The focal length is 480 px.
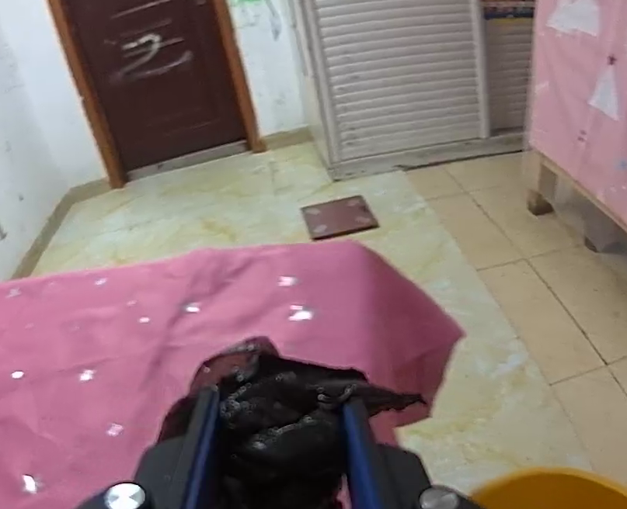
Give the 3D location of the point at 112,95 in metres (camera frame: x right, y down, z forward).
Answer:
(-1.073, -0.887, 2.348)

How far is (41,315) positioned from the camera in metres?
0.304

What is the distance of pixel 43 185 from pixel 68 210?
25.2cm

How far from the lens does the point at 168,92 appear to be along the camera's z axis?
2.407m

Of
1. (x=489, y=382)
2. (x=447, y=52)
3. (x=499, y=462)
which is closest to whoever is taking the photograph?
(x=499, y=462)

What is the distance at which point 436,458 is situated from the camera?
0.939 m

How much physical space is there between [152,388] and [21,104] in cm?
252.3

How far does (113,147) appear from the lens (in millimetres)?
2468

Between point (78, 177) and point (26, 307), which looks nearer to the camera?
point (26, 307)

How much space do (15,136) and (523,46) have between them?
2458 mm

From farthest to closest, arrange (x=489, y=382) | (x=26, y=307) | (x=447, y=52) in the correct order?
(x=447, y=52)
(x=489, y=382)
(x=26, y=307)

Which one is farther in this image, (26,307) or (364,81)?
(364,81)

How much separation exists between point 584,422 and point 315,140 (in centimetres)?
187.0

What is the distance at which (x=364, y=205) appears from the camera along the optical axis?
1.872 meters

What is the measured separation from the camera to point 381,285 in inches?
11.88

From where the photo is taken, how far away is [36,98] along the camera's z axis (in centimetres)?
220.6

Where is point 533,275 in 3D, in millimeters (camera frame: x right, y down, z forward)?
(686, 55, 1384)

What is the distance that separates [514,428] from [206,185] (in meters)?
1.838

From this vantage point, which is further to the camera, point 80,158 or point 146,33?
point 80,158

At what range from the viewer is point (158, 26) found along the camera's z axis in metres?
2.215

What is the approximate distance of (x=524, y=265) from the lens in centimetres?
142.9

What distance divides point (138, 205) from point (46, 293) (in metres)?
2.105

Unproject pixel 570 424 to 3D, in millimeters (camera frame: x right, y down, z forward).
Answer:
(597, 371, 933)
